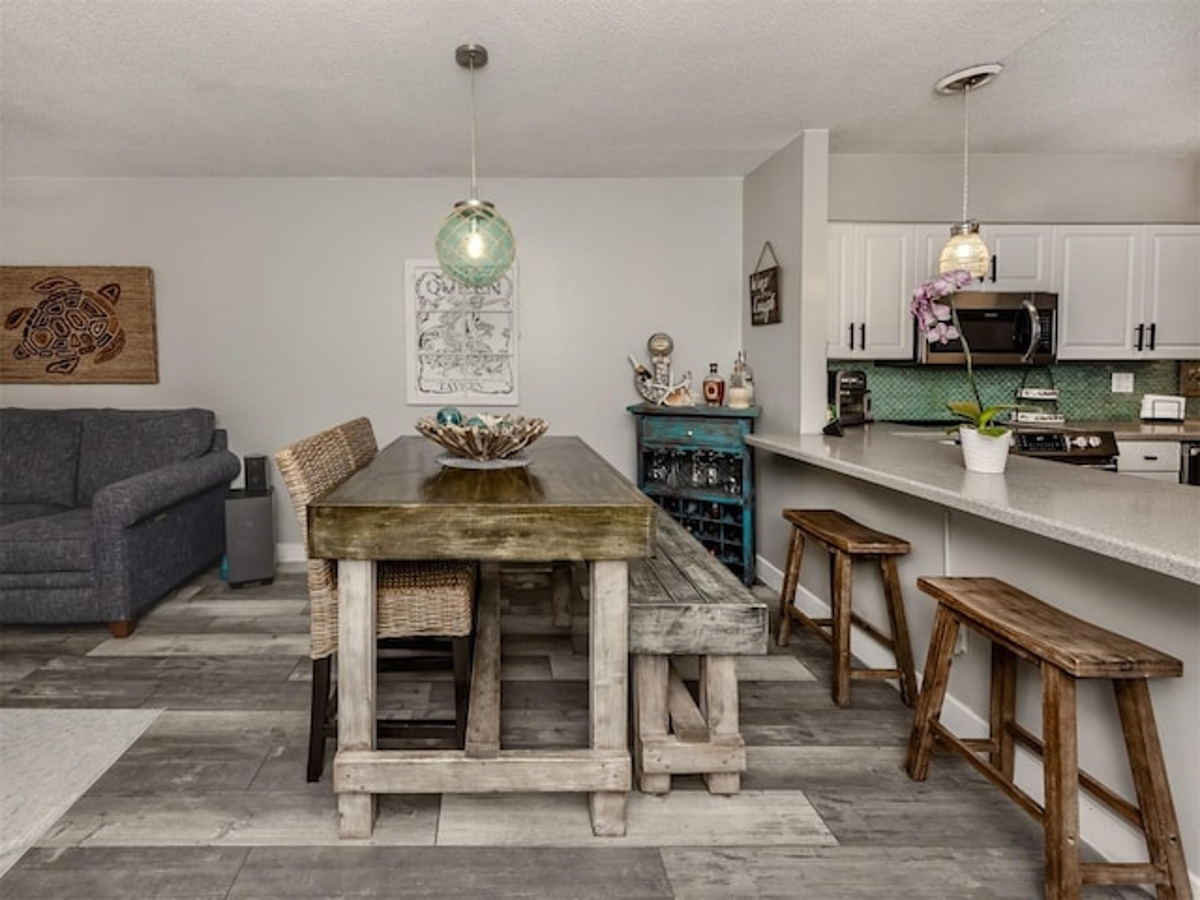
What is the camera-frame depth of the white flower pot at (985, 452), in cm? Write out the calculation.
Edges: (959, 441), (1012, 441)
Real size across the line of sight ~ 16.4 cm
Size in the image = 1012 - 959 = 53 px
Focal length ~ 780 px
Distance from the camera = focal length * real size / size in the image = 780 * 16.4 / 53 = 241.4 cm
